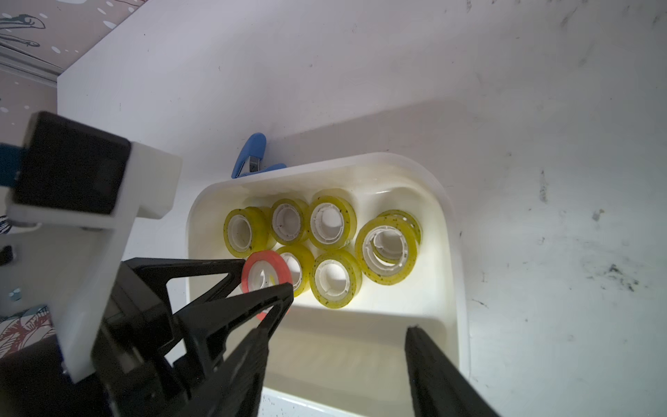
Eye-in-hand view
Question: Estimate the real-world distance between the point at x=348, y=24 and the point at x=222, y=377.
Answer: 28.2 centimetres

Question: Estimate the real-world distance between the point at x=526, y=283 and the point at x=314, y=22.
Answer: 30.2 centimetres

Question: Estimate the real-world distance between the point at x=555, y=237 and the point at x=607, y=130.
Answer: 7.3 centimetres

